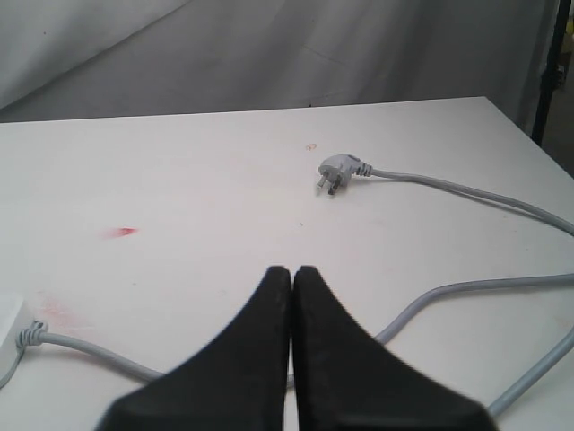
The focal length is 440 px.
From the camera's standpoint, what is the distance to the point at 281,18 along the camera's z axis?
2.896 feet

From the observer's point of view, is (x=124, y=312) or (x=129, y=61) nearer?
(x=124, y=312)

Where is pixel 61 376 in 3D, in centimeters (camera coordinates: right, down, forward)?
(-15.4, 12.4, 30.6)

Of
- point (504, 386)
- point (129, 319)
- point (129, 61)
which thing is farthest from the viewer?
point (129, 61)

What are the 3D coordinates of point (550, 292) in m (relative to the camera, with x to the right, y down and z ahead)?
(0.206, 0.075, 0.349)

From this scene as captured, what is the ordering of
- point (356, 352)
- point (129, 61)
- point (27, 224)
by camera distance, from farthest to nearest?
1. point (129, 61)
2. point (27, 224)
3. point (356, 352)

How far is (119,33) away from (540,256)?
2.650 feet

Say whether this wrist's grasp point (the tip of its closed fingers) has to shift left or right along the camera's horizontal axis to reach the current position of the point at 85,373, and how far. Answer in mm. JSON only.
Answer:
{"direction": "left", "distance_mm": 139}

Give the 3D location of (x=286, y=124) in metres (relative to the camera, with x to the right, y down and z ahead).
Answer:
(0.001, -0.102, 0.627)

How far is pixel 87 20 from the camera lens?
2.759ft

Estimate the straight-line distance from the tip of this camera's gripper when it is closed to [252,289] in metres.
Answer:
0.250

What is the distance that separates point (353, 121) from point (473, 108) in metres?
0.177

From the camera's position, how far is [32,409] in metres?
0.287

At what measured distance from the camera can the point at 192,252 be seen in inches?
16.02

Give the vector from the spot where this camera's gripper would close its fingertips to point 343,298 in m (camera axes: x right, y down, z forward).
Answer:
(0.044, 0.048, 0.233)

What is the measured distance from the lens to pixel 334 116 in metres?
0.643

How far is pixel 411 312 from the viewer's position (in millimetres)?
336

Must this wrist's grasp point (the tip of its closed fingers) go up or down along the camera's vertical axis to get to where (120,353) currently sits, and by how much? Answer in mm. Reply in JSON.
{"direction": "down", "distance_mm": 79}

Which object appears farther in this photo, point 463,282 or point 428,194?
point 428,194

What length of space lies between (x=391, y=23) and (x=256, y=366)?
941mm

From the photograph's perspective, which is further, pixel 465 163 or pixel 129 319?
pixel 465 163

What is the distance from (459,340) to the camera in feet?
1.035

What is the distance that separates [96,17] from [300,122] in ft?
1.607

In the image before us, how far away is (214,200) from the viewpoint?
0.476 metres

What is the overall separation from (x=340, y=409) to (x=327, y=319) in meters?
0.033

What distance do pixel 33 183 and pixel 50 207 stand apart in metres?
0.065

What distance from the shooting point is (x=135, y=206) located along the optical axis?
47.3 cm
